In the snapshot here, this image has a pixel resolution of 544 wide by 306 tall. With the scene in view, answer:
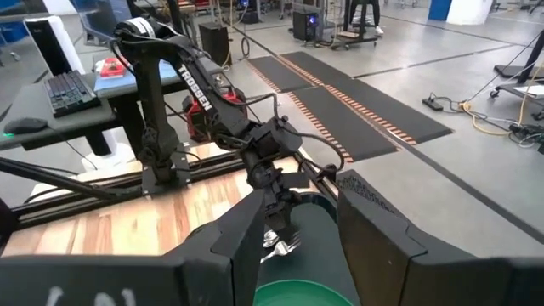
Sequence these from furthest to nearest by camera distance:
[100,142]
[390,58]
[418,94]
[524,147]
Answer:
1. [390,58]
2. [418,94]
3. [524,147]
4. [100,142]

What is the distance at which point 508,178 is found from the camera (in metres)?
2.095

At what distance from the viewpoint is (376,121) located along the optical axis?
2897 millimetres

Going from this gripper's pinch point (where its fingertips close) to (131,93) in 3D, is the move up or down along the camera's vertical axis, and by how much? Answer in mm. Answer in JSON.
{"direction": "up", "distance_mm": 270}

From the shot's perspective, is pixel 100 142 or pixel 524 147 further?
pixel 524 147

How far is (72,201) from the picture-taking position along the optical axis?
764 millimetres

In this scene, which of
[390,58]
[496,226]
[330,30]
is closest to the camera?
[496,226]

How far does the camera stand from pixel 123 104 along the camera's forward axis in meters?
1.116

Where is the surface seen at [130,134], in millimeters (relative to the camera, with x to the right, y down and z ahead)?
(-624, -94, 1188)

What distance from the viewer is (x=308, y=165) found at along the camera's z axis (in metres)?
0.840

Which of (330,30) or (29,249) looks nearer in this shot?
(29,249)

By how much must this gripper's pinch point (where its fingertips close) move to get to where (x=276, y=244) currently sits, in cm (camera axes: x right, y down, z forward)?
(-0.7, 16.3, 46.2)

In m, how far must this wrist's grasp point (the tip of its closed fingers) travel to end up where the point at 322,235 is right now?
0.554

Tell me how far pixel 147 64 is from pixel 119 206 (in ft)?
1.438

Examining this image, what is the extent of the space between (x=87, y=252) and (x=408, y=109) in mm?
3206

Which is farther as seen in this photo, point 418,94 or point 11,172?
point 418,94

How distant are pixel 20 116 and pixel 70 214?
2.306 ft

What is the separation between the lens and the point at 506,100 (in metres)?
3.109

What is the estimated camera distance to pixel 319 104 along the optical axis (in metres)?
3.304

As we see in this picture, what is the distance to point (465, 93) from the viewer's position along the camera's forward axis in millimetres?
3333

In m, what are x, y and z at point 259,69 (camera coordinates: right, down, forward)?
(-0.245, -1.386, 4.395)

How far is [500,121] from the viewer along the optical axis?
2.752 meters

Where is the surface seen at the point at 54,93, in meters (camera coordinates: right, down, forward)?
(-1.007, -0.286, 1.250)

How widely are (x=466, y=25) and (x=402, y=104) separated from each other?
4.075 m

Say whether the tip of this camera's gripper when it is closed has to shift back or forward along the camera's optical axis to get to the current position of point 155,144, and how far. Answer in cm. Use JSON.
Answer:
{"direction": "forward", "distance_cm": 54.7}

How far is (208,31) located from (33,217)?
4142 millimetres

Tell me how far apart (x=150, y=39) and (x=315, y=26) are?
17.167 ft
